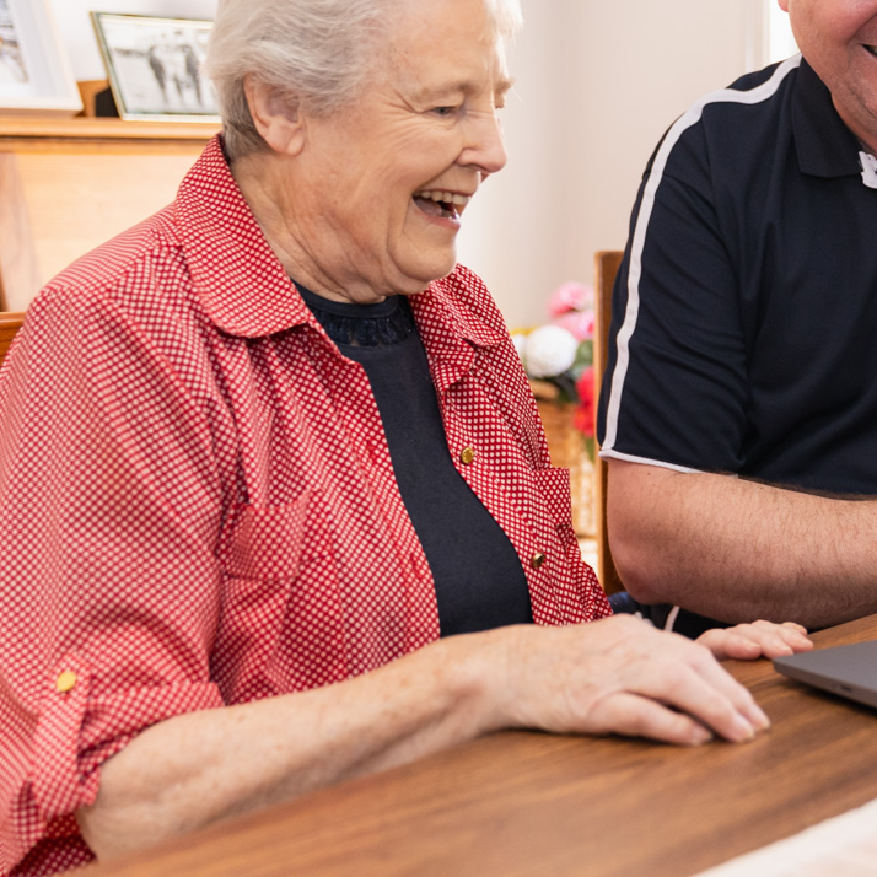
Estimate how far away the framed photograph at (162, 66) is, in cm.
250.2
